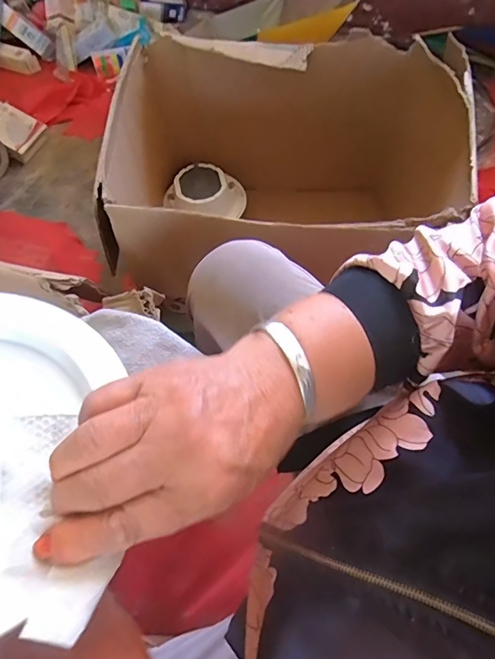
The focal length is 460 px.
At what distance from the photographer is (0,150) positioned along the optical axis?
1.172 meters

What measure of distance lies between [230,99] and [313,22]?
0.337m

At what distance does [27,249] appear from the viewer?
3.435ft

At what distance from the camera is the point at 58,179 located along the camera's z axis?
1230mm

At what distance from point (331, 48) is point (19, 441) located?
0.871 m

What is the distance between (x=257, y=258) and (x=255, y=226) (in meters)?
0.144

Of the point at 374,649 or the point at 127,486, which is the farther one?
the point at 374,649

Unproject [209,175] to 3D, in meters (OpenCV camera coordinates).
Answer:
(-0.084, -0.337, 0.997)

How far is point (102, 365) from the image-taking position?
0.263 metres

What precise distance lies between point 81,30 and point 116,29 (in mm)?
105

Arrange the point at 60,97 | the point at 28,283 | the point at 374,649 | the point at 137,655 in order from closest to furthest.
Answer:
the point at 374,649
the point at 137,655
the point at 28,283
the point at 60,97

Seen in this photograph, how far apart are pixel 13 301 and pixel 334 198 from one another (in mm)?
910

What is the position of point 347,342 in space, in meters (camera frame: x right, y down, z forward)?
(0.057, 0.007, 0.259)

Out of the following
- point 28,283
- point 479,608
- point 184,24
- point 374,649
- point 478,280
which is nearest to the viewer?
point 479,608

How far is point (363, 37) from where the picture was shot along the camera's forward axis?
81.7 cm

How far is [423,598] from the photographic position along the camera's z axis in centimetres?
21.3

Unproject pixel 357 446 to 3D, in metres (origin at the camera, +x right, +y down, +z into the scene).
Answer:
(0.070, 0.075, 0.291)

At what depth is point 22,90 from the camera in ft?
4.234

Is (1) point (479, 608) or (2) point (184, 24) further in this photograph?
(2) point (184, 24)

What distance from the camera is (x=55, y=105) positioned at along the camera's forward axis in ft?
4.228

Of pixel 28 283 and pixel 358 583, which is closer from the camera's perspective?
pixel 358 583

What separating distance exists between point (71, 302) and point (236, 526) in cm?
44.6

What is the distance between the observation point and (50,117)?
1285 mm
